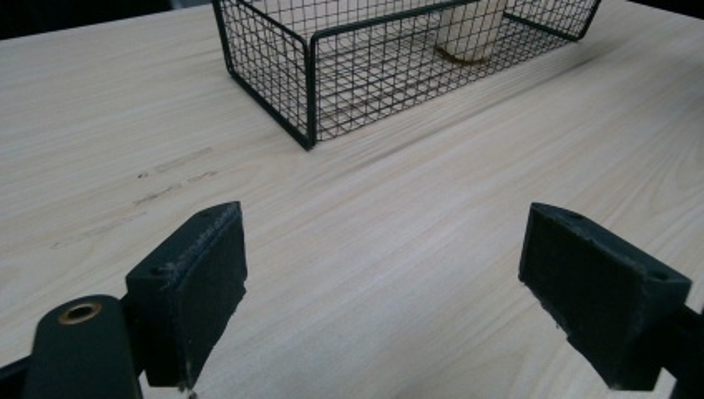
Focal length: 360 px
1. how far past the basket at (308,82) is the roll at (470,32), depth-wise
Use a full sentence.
Along the optical axis, the roll at (470,32) lies beyond the basket at (308,82) by 10.9 cm.
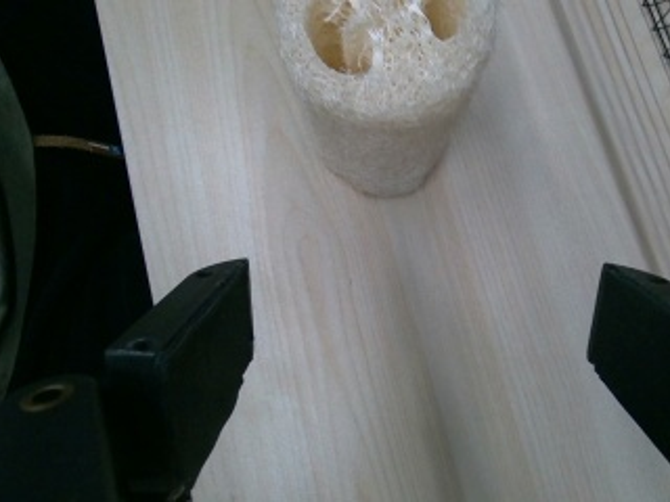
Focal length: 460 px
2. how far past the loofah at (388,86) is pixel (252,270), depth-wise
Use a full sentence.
Along the optical axis, pixel (252,270) lies beyond the loofah at (388,86) by 7.8 cm.
